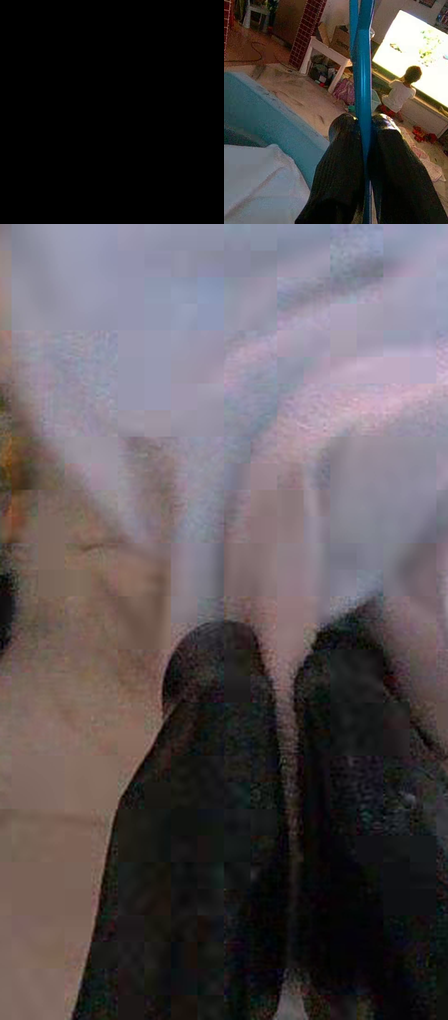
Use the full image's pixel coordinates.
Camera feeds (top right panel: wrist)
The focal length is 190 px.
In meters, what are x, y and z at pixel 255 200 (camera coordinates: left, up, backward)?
(0.102, -0.112, -0.244)

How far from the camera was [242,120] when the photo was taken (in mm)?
379

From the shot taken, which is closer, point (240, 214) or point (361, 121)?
point (361, 121)

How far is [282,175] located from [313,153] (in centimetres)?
9.1

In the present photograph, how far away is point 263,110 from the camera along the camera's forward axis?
36.1 cm

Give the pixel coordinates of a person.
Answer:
[402, 91]

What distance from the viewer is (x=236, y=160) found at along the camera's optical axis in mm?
263

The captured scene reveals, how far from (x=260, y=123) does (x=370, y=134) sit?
329 mm

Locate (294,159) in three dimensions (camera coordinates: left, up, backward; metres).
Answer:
(0.079, -0.091, -0.367)

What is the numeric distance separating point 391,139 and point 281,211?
0.23 metres

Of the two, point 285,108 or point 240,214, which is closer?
point 240,214

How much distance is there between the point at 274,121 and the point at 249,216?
166mm

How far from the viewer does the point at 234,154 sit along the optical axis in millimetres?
266

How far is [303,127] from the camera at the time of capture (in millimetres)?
350

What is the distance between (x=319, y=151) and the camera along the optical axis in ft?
1.15

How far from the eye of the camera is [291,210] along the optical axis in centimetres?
24.6

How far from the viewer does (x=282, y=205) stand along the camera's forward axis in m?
0.25

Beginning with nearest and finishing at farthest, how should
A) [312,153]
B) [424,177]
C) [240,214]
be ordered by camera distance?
[424,177], [240,214], [312,153]
